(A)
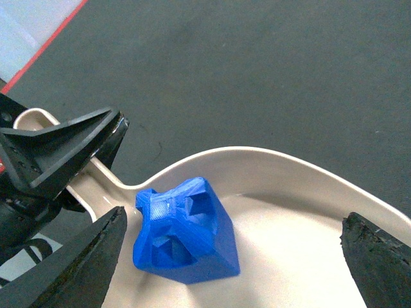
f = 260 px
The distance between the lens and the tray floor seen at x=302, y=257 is 18 cm.
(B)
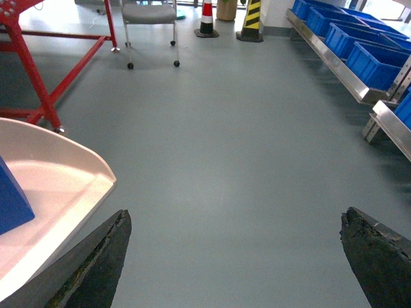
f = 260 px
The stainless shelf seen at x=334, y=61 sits 177 cm from the camera.
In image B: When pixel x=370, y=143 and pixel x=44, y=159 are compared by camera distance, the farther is pixel x=370, y=143.
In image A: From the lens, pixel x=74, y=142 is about 19 cm away.
